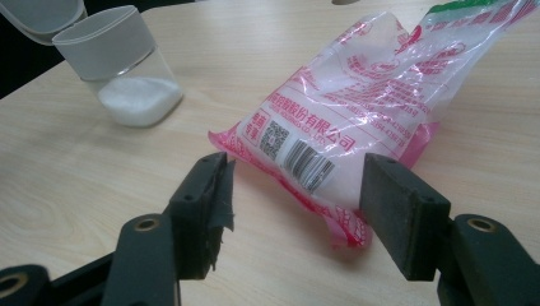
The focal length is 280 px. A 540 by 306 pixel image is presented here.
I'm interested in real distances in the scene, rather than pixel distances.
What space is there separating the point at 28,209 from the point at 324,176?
0.939ft

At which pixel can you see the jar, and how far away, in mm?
(127, 70), 269 mm

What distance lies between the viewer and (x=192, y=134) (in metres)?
0.280

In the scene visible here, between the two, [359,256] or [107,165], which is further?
[107,165]

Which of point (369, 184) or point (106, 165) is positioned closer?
point (369, 184)

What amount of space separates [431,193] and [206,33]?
0.485 metres

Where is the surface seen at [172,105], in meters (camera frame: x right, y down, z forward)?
(-0.112, -0.055, 0.319)

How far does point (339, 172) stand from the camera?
0.149 m

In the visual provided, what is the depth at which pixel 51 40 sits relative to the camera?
0.271 m

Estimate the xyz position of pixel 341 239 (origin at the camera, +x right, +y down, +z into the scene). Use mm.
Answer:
(38, 45, 144)

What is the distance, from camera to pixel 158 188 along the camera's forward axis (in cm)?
23.9

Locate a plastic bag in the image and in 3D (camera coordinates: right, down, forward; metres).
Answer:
(355, 109), at (0.049, -0.025, 0.155)

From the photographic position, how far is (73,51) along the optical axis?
0.820ft

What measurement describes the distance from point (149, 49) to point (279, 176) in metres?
0.202

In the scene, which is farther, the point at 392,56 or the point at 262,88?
the point at 262,88

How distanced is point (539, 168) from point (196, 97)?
310mm

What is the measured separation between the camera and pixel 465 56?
148 millimetres

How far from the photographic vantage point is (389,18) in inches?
8.55

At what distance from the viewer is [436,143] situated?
20.0 cm
